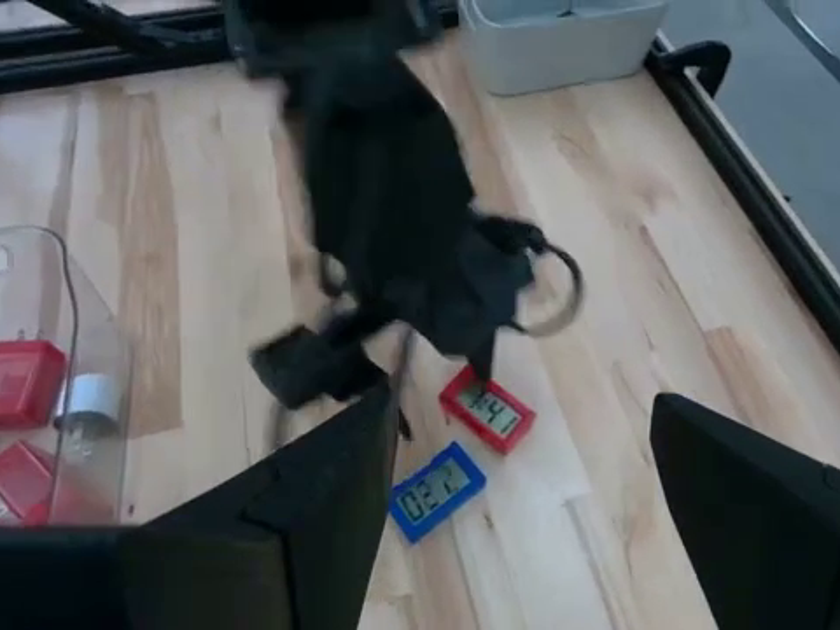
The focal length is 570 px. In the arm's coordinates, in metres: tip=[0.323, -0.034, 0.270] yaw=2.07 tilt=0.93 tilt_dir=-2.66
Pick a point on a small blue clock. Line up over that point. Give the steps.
Small blue clock: at (427, 497)
Spot straight below the gripper: (475, 596)
Error right in the picture ≈ -0.031 m
Error up in the picture ≈ 0.056 m
Picture right, in the arm's axes = (cos(yaw), sin(yaw)) = (cos(2.07), sin(2.07)) = (-0.479, 0.878)
Picture up, in the arm's axes = (-sin(yaw), cos(yaw)) = (-0.878, -0.479)
Move = error right × picture right + error up × picture up = -0.031 × (-0.479, 0.878) + 0.056 × (-0.878, -0.479) = (-0.034, -0.054) m
Goal = tip + move = (0.323, -0.034) + (-0.034, -0.054) = (0.289, -0.088) m
Distance to move = √((-0.034)² + (-0.054)²) = 0.064 m
Lined up already (within 0.02 m)? 0.064 ≥ 0.02, so no
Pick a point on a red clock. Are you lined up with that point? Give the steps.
Red clock: at (485, 408)
Spot straight below the gripper: (475, 596)
Error right in the picture ≈ 0.006 m
Error up in the picture ≈ 0.118 m
Picture right, in the arm's axes = (cos(yaw), sin(yaw)) = (cos(2.07), sin(2.07)) = (-0.479, 0.878)
Picture up, in the arm's axes = (-sin(yaw), cos(yaw)) = (-0.878, -0.479)
Move = error right × picture right + error up × picture up = 0.006 × (-0.479, 0.878) + 0.118 × (-0.878, -0.479) = (-0.106, -0.051) m
Goal = tip + move = (0.323, -0.034) + (-0.106, -0.051) = (0.217, -0.085) m
Distance to move = √((-0.106)² + (-0.051)²) = 0.118 m
Lined up (within 0.02 m)? 0.118 ≥ 0.02, so no
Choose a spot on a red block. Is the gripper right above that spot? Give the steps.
Red block: at (14, 375)
Spot straight below the gripper: (475, 596)
Error right in the picture ≈ -0.313 m
Error up in the picture ≈ 0.126 m
Picture right, in the arm's axes = (cos(yaw), sin(yaw)) = (cos(2.07), sin(2.07)) = (-0.479, 0.878)
Picture up, in the arm's axes = (-sin(yaw), cos(yaw)) = (-0.878, -0.479)
Move = error right × picture right + error up × picture up = -0.313 × (-0.479, 0.878) + 0.126 × (-0.878, -0.479) = (0.039, -0.335) m
Goal = tip + move = (0.323, -0.034) + (0.039, -0.335) = (0.362, -0.369) m
Distance to move = √(0.039² + (-0.335)²) = 0.337 m
Lined up (within 0.02 m)? 0.337 ≥ 0.02, so no
